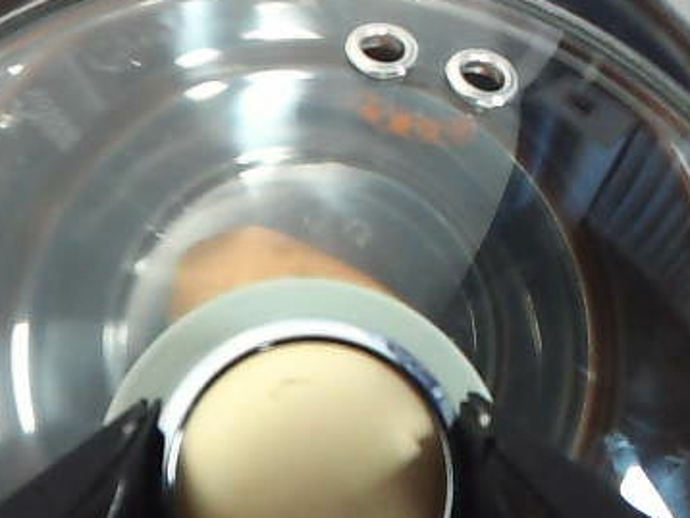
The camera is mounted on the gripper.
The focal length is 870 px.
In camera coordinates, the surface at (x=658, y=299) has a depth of 20.0 cm.
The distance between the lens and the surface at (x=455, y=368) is 13.1 cm.
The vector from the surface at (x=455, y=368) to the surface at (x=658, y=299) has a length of 8.7 cm.
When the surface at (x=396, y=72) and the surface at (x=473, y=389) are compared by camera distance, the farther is the surface at (x=396, y=72).
